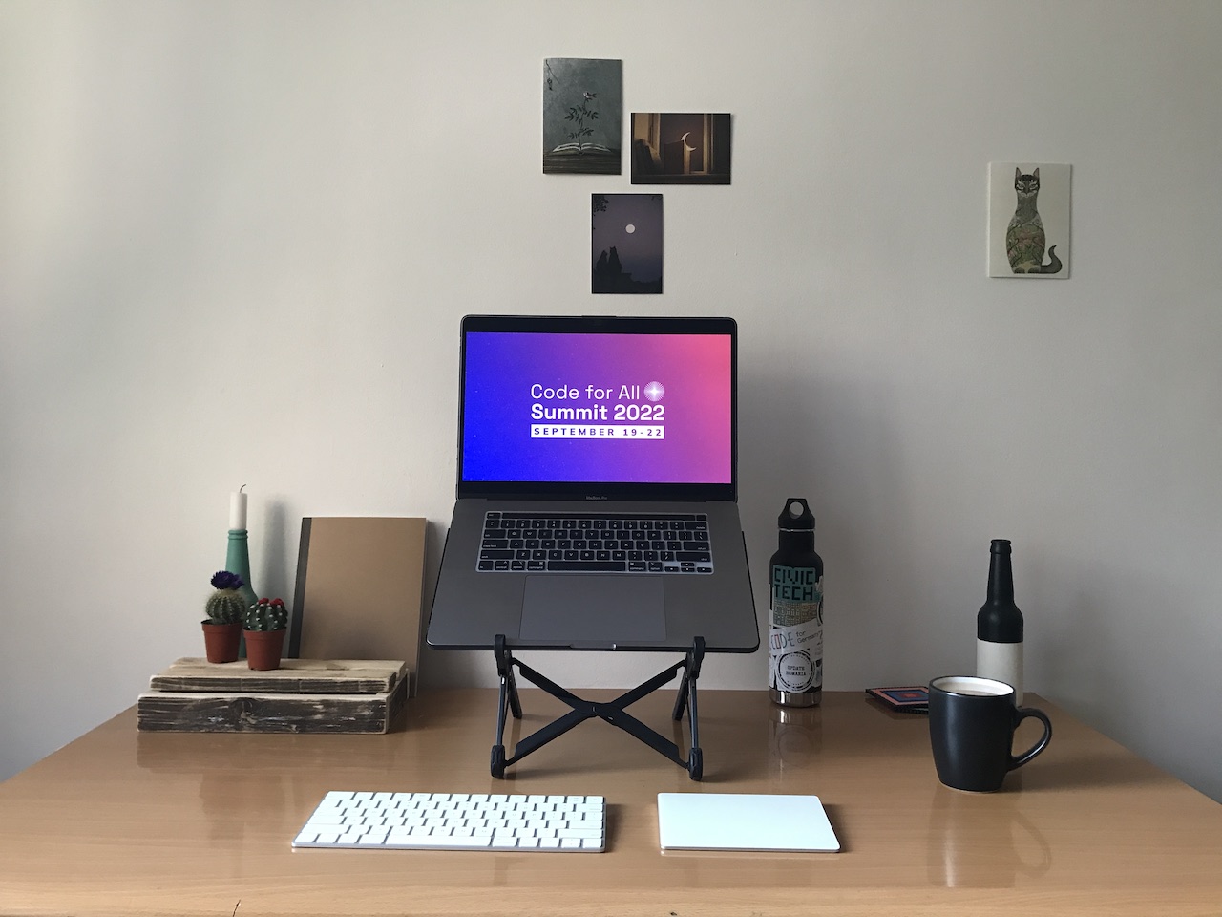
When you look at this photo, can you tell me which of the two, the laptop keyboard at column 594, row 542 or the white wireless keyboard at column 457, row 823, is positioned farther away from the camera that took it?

I'd go with the laptop keyboard.

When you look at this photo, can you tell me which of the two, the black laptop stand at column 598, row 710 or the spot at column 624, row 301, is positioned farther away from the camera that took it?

I'd go with the spot at column 624, row 301.

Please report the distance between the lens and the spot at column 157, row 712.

Approximately 4.8 feet.

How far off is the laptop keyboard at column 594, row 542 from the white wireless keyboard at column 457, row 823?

Looks like 1.3 feet.

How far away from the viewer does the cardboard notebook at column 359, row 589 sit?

About 5.4 feet from the camera.

